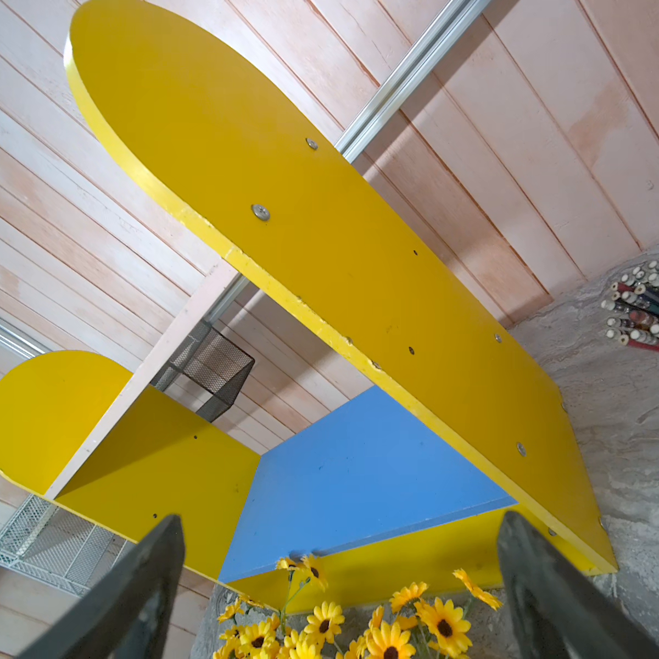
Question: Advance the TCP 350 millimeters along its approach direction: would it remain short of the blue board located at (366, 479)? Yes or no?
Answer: No

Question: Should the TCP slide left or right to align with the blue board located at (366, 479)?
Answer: Right

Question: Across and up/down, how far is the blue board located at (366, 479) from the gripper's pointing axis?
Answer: 24 millimeters to the right, 256 millimeters down

